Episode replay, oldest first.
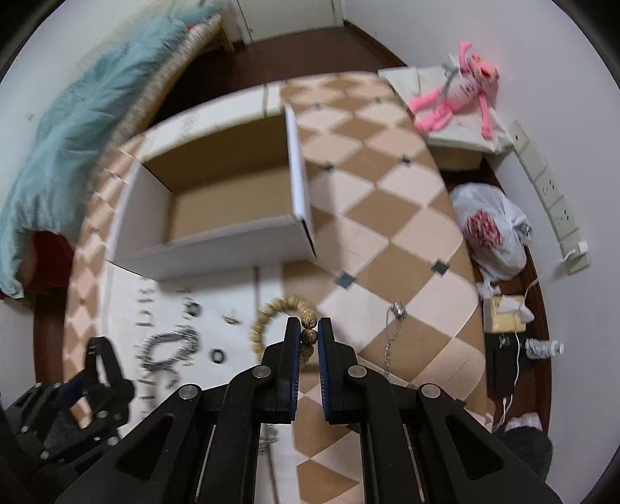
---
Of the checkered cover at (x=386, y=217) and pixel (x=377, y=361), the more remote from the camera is the checkered cover at (x=386, y=217).
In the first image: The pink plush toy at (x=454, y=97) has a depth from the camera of 0.497 meters.
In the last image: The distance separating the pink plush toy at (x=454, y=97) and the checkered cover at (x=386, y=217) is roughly 0.671 meters.
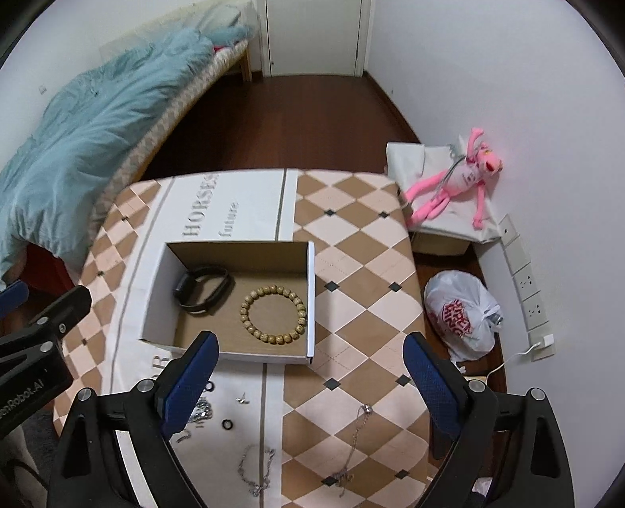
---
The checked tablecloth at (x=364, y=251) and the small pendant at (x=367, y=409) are 0.206 meters apart.
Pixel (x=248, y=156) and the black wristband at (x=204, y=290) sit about 1.023 meters from each other.
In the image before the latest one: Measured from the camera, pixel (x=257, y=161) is 0.236 meters away.
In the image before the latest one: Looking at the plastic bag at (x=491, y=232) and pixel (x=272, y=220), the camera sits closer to pixel (x=272, y=220).
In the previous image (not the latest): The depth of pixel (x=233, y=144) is 0.209 meters.
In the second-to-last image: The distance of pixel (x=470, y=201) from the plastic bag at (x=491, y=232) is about 0.146 meters.
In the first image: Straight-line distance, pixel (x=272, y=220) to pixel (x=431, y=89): 0.871 meters.
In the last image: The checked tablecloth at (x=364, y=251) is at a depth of 0.336 meters.
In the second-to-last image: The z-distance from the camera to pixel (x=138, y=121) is 0.482 meters.
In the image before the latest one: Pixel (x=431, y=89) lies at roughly 0.591 meters from the camera.
